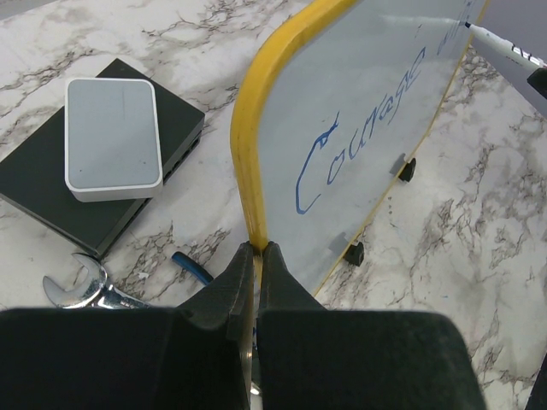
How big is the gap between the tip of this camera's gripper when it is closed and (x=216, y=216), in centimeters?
20.2

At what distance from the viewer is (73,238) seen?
258mm

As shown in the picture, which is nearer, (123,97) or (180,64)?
(123,97)

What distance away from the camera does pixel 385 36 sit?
0.451 ft

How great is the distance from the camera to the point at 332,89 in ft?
0.399

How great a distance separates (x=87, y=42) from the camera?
366 millimetres

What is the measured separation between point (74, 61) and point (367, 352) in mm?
428

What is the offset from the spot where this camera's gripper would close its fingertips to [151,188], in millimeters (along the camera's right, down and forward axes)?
(-94, -36, 120)

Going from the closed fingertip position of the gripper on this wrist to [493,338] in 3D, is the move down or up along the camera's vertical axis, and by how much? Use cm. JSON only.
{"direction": "down", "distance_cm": 13.6}

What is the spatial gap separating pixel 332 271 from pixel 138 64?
1.034ft

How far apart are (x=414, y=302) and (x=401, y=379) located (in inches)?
15.31

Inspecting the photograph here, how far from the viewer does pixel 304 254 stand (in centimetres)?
22.0

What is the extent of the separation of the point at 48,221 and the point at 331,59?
249 mm

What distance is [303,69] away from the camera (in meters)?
0.099

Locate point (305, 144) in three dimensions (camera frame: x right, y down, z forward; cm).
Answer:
(1.1, -2.5, 12.8)

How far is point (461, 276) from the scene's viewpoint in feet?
1.347

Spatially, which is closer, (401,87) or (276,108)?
(276,108)

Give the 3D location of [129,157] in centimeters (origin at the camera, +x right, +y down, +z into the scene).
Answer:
(-11.7, -4.1, 26.7)

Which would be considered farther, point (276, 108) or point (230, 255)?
point (230, 255)

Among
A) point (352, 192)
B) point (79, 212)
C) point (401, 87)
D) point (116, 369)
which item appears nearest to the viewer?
point (116, 369)

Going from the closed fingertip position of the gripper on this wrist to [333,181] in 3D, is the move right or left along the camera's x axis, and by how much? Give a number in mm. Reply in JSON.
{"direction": "right", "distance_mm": 38}

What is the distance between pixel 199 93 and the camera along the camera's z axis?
1.266 ft

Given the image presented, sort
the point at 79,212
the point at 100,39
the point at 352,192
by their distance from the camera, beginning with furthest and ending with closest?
1. the point at 100,39
2. the point at 79,212
3. the point at 352,192

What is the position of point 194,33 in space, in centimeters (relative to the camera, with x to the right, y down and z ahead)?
(-10.2, -21.8, 41.3)

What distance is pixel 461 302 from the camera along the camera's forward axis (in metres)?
0.398

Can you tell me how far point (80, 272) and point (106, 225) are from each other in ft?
0.198

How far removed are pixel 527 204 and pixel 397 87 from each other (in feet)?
1.405
